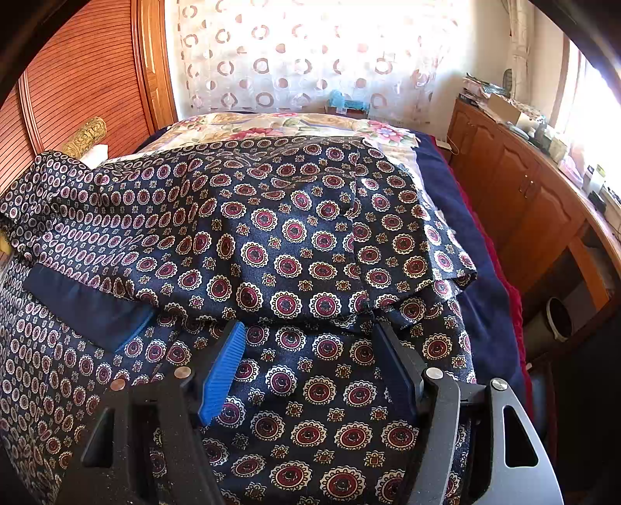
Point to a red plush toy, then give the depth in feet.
I'd need a view that shows the red plush toy, and this one doesn't.
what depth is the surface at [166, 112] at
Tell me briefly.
Looks like 5.0 ft.
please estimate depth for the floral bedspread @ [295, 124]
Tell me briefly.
3.5 ft.
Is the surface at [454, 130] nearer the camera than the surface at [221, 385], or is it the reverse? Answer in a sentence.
The surface at [221, 385] is closer.
